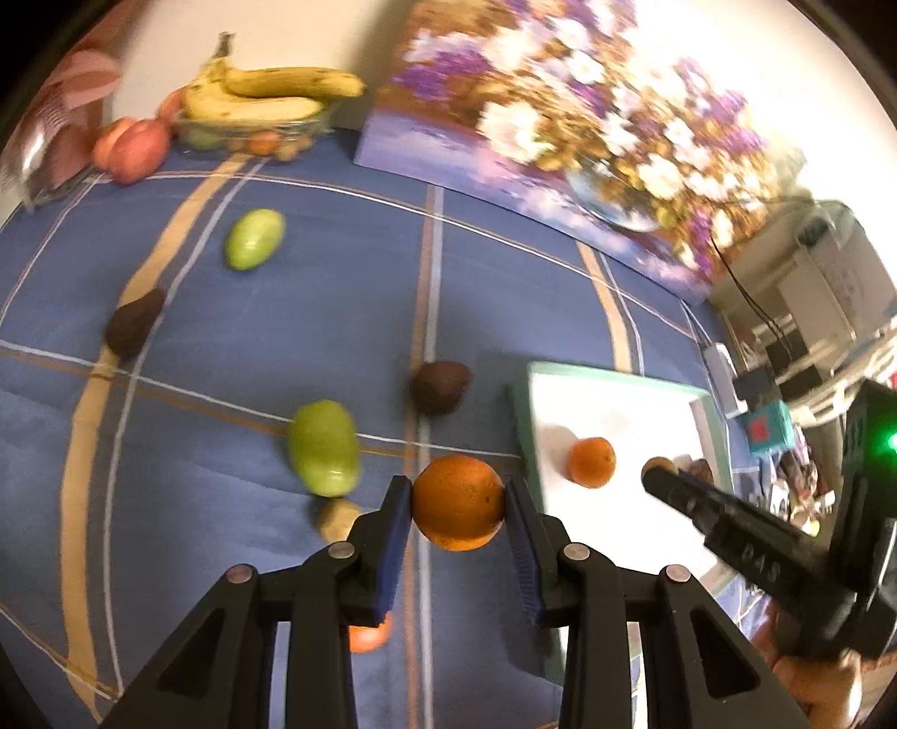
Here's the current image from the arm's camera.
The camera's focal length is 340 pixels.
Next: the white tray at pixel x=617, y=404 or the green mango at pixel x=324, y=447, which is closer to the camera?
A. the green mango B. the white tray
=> A
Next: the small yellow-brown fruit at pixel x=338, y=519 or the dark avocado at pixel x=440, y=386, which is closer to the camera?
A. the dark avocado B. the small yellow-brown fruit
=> B
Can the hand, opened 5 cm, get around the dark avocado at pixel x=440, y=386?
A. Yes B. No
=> A
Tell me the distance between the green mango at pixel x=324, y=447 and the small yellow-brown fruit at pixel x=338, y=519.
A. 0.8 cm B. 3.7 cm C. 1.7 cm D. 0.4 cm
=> B
